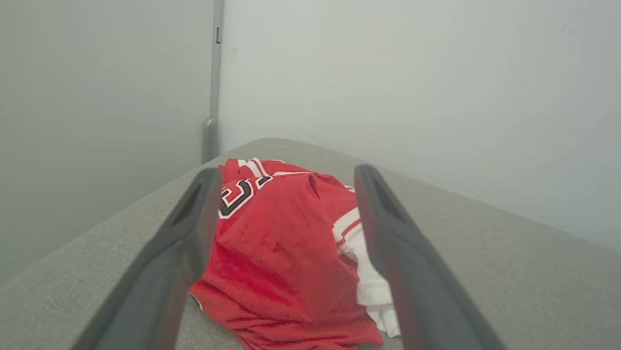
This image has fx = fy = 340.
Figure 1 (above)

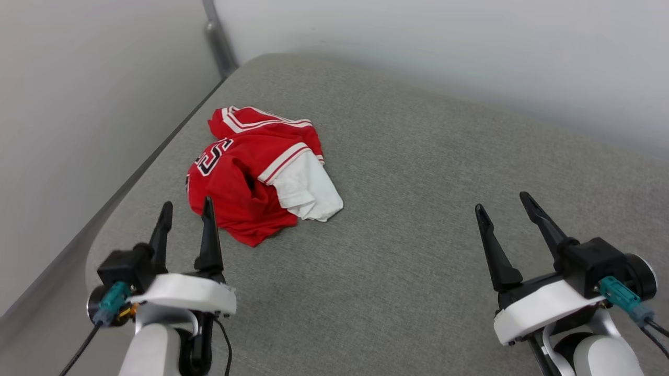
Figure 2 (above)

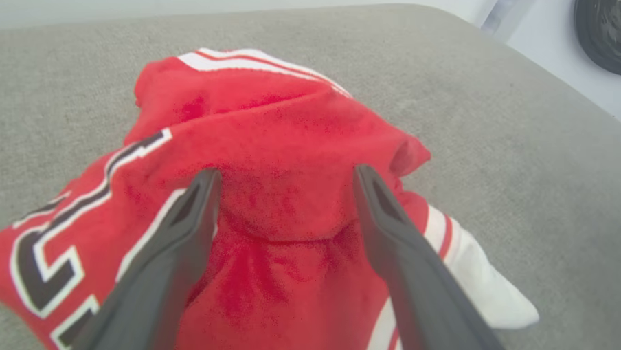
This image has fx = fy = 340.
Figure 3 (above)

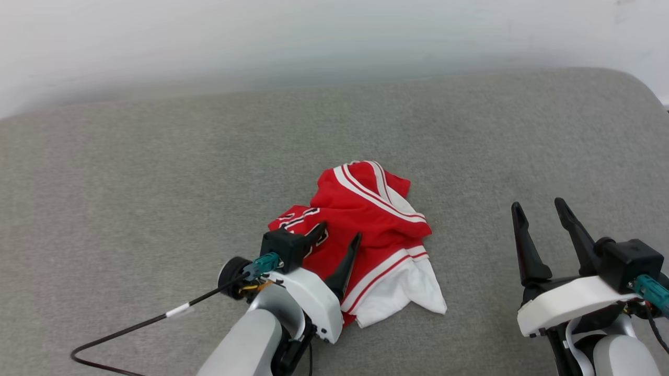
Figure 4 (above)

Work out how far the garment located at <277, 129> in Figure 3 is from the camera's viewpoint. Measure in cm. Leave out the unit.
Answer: 11.4
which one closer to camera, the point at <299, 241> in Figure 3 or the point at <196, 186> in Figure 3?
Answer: point at <196, 186> in Figure 3
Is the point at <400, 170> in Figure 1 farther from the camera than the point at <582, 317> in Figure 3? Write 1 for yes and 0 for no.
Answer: 1
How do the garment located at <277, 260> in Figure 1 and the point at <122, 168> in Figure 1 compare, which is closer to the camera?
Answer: garment located at <277, 260> in Figure 1
